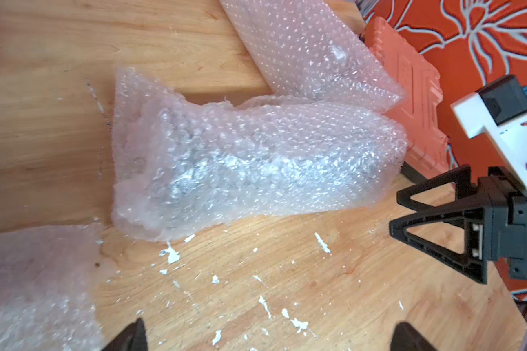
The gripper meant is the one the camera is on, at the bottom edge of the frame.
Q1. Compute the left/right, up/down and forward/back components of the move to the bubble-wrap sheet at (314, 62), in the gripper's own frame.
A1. right 1.9 in, up 2.4 in, forward 10.6 in

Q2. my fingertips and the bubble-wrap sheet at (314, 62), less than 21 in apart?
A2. yes

